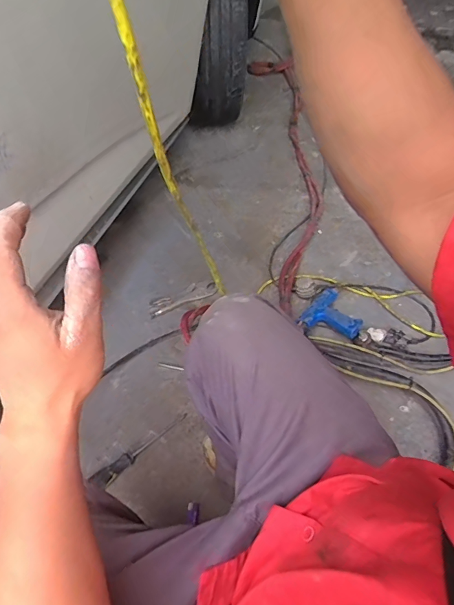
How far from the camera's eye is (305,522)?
41.3 cm

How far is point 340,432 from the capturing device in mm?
492

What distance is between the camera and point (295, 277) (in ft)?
3.918

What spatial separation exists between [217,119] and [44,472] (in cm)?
141.0

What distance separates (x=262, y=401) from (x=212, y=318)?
120 millimetres

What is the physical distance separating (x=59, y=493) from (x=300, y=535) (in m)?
0.254

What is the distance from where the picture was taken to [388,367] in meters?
1.044

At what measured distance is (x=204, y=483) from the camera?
881mm

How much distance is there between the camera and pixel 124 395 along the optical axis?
0.983 m

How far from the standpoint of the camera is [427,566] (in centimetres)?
27.1

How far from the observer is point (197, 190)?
139.4 centimetres

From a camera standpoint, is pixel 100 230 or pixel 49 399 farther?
pixel 100 230

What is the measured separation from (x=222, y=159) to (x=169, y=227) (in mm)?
456

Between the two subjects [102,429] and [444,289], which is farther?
[102,429]

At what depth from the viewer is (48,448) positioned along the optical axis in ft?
0.886

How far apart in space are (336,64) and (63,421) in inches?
11.53

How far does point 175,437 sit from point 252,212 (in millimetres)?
800

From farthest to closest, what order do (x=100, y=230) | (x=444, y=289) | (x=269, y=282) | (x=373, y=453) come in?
(x=269, y=282), (x=100, y=230), (x=373, y=453), (x=444, y=289)

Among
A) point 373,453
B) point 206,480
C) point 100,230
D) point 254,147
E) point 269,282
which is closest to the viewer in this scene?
point 373,453

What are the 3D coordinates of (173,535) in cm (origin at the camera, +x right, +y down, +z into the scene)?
(-5.5, 24.3, 42.9)

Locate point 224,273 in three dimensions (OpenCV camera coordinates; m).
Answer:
(-0.007, -0.085, 1.235)

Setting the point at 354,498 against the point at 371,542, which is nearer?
the point at 371,542

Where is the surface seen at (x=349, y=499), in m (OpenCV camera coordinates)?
(0.120, 0.193, 0.405)
